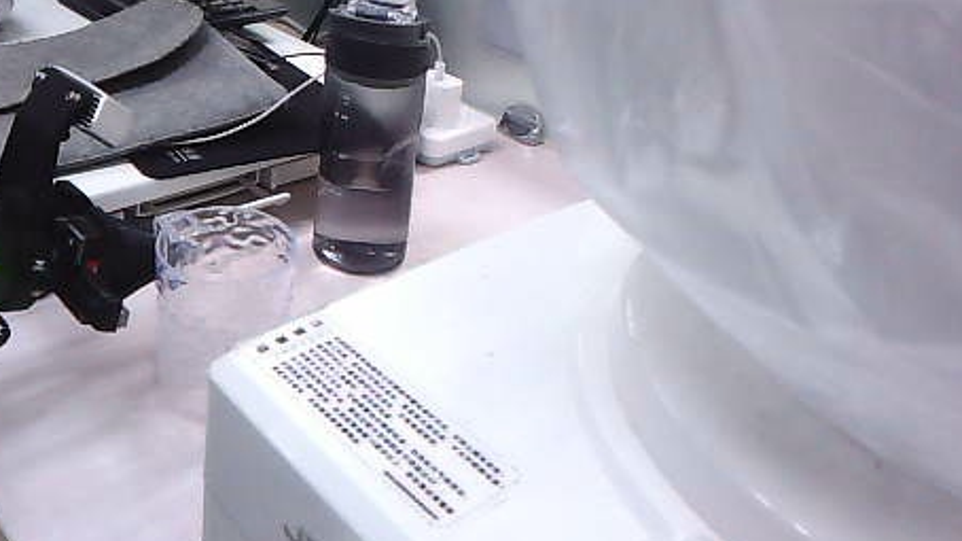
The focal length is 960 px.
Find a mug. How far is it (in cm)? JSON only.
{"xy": [219, 287], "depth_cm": 50.7}
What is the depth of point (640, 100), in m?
0.18
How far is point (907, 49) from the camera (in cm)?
12.7
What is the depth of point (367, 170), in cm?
66.1
